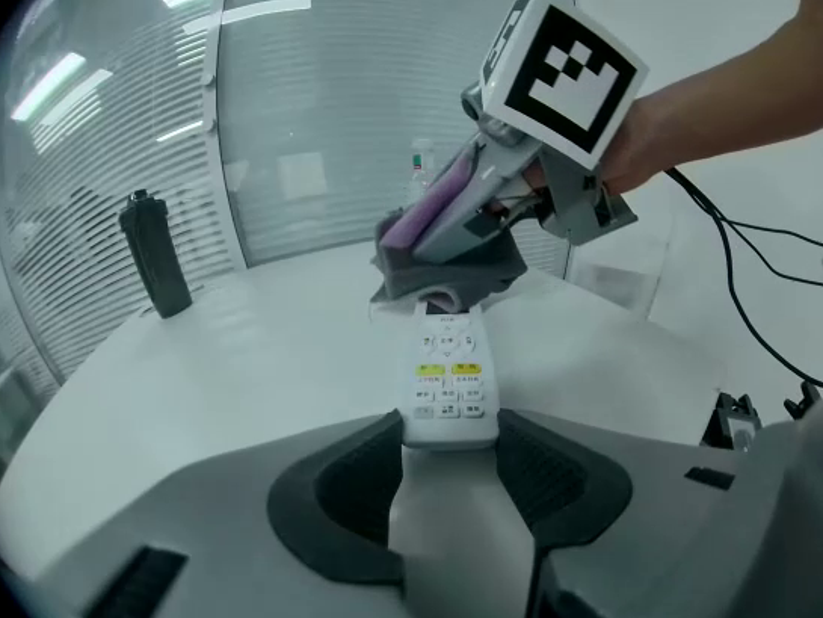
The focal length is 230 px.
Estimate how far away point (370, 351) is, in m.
0.17
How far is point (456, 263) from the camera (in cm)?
18.5
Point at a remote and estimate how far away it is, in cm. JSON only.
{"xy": [450, 375], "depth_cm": 10.9}
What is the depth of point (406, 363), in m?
0.11
